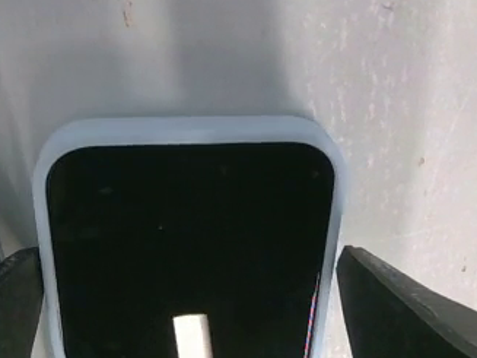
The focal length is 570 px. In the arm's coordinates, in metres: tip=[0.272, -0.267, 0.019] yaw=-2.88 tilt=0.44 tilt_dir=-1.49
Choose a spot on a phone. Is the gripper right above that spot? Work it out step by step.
Phone: pixel (188, 328)
Going straight down, the gripper lands at: (189, 252)
Error right in the image ≈ -0.001 m
Error up in the image ≈ -0.024 m
Image right, in the arm's axes = (cos(yaw), sin(yaw)) = (cos(-2.88), sin(-2.88)) = (-0.966, -0.259)
Image up, in the arm's axes = (-sin(yaw), cos(yaw)) = (0.259, -0.966)
Move = error right × image right + error up × image up = -0.001 × (-0.966, -0.259) + (-0.024) × (0.259, -0.966) = (-0.005, 0.023) m
New position = tip + move = (0.272, -0.267) + (-0.005, 0.023) = (0.267, -0.244) m
Distance to move = √((-0.005)² + 0.023²) = 0.024 m
Lined up (within 0.02 m)? 0.024 ≥ 0.02, so no
